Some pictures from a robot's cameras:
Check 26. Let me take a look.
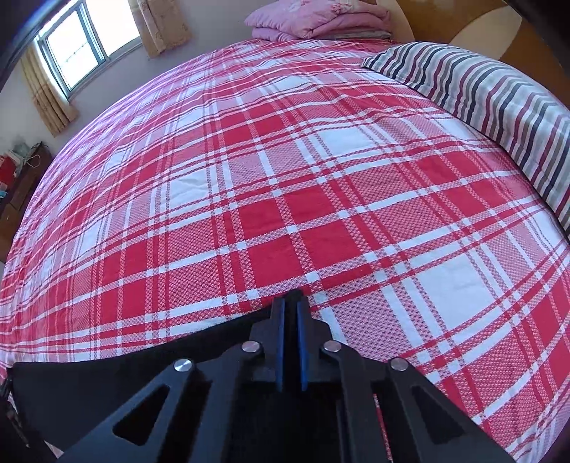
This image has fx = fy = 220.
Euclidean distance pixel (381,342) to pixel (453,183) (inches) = 6.0
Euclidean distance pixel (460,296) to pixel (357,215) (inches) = 3.7
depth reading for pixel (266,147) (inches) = 8.0
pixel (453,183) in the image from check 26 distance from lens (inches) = 5.8
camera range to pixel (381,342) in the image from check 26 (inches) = 4.1
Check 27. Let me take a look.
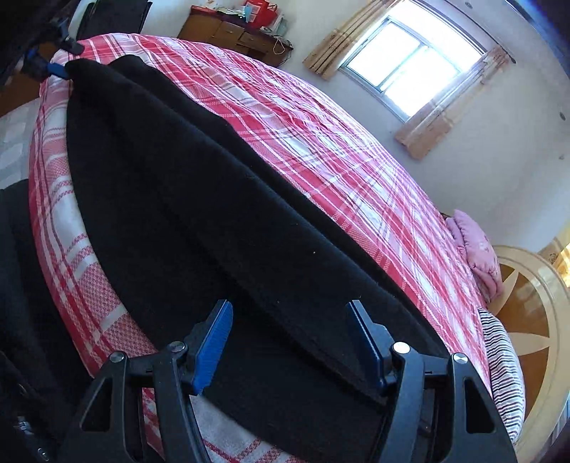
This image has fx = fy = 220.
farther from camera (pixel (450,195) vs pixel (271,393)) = pixel (450,195)
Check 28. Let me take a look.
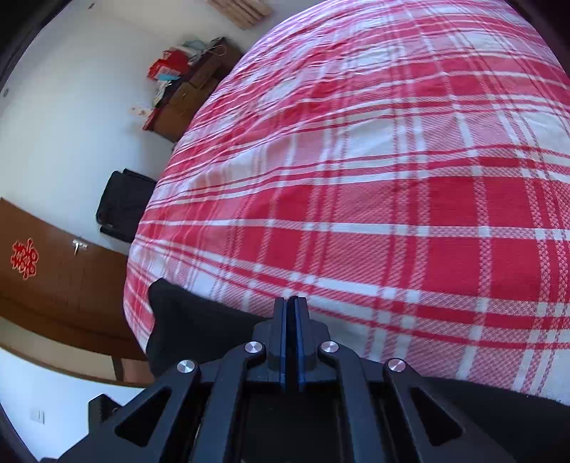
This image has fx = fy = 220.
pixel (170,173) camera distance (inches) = 17.7
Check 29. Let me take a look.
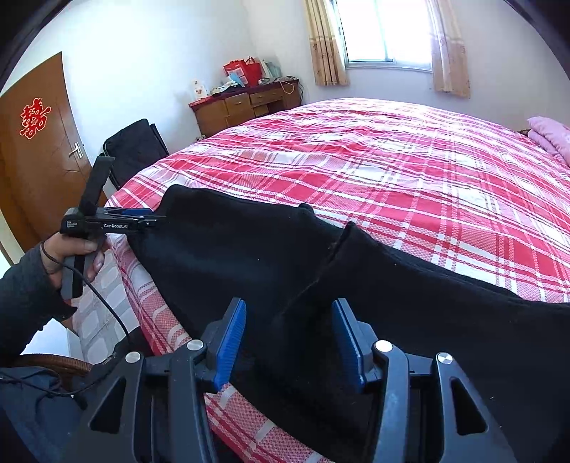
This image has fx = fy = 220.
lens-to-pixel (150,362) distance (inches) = 2.5
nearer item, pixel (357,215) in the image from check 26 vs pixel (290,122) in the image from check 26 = pixel (357,215) in the image from check 26
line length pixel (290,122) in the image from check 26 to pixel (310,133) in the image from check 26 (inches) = 1.3
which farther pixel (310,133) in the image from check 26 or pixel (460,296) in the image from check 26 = pixel (310,133) in the image from check 26
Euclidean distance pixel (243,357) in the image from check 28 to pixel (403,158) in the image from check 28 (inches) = 5.5
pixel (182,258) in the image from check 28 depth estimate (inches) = 10.2
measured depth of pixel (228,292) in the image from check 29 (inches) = 7.1
